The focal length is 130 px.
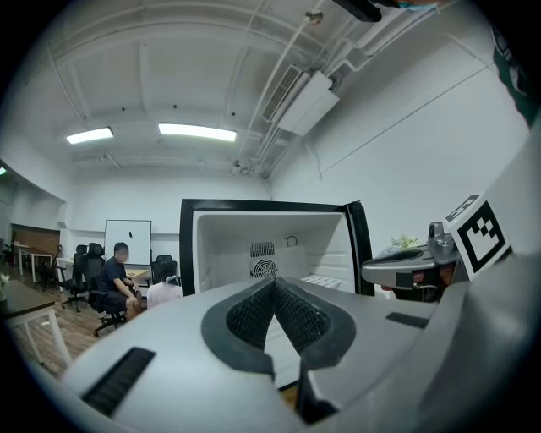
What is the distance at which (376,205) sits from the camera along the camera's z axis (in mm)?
1182

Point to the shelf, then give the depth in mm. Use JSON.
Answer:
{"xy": [325, 280], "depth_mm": 372}

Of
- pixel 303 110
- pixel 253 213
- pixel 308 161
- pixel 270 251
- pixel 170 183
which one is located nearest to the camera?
pixel 253 213

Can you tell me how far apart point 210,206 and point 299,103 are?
6.335ft

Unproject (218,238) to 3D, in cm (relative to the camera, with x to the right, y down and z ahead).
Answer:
(-16.8, 7.7, 38.3)

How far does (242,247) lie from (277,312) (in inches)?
13.06

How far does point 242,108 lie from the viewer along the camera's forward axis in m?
1.839

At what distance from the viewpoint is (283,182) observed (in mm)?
2887

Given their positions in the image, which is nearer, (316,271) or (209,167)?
(316,271)

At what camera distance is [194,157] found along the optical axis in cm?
250.5

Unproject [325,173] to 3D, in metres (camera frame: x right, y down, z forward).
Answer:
(0.828, -0.636, 1.849)

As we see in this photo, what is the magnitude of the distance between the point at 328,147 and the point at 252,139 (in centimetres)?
150.9

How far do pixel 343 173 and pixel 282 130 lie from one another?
1.408 m

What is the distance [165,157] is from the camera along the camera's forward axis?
7.129ft

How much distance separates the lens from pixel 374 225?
1.194 metres

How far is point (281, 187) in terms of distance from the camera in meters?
2.942

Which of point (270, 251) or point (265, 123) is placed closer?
point (270, 251)

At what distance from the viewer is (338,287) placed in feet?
1.081
